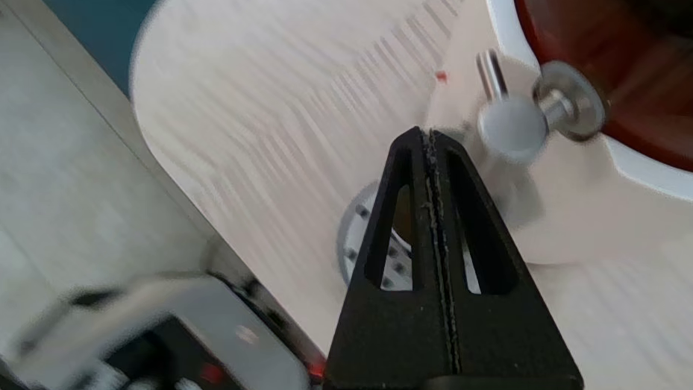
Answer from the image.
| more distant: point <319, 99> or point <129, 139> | point <129, 139> |
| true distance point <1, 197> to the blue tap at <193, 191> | blue tap not found |
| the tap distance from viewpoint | 155 mm |
